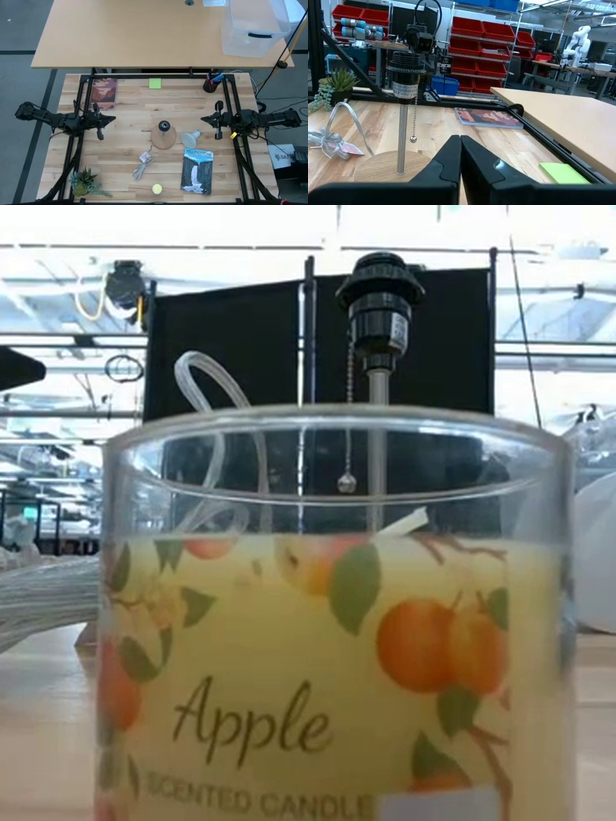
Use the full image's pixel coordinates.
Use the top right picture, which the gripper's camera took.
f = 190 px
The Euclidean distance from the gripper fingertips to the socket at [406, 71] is 165 millimetres.
